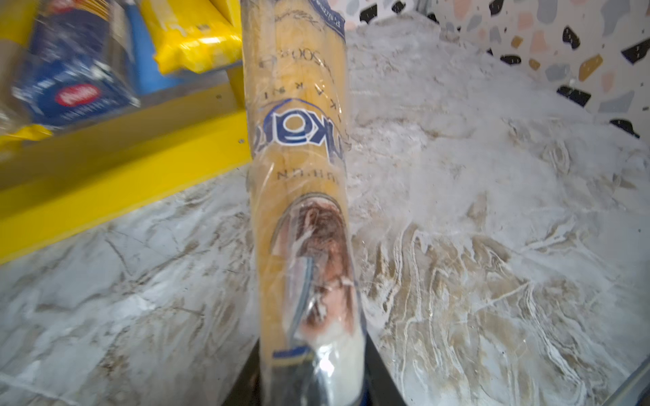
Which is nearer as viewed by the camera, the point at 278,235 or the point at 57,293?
the point at 278,235

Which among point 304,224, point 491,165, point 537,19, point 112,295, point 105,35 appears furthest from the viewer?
point 537,19

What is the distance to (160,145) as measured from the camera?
14.40 inches

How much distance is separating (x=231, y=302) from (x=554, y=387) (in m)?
0.328

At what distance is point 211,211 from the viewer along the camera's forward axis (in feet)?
1.036

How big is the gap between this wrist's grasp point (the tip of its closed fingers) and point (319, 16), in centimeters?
16.5

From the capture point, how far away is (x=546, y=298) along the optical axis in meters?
0.250

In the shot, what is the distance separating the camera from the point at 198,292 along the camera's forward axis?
263 mm

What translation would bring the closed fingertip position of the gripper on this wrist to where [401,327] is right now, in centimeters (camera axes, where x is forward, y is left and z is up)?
(14.6, -8.6, -6.2)

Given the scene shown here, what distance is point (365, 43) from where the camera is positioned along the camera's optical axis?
53.4cm

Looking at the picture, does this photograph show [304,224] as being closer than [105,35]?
Yes

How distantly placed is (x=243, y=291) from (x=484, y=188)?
13.68 inches

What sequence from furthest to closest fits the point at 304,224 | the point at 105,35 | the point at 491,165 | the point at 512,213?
the point at 491,165, the point at 512,213, the point at 105,35, the point at 304,224

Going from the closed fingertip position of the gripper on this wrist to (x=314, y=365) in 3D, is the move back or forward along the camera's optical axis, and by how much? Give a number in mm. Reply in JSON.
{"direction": "back", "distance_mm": 38}

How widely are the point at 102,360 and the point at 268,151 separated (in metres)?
0.299

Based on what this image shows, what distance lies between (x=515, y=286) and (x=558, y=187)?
0.572 feet

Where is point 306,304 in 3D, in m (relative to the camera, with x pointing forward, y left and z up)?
(0.062, 0.004, -0.023)

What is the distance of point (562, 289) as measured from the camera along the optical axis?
25.4cm

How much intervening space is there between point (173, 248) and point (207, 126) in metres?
0.202

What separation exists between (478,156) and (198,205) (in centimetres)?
42.5

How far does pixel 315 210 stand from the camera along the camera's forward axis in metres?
0.075

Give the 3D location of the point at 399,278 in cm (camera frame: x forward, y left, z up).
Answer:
(26.4, -9.1, -7.1)

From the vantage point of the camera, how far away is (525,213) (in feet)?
0.988

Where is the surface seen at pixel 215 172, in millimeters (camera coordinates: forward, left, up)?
(343, 158, 57)

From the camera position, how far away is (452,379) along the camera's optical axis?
0.217 m

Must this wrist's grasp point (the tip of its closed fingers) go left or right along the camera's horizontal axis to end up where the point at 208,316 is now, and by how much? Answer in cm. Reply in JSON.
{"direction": "left", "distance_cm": 12.3}
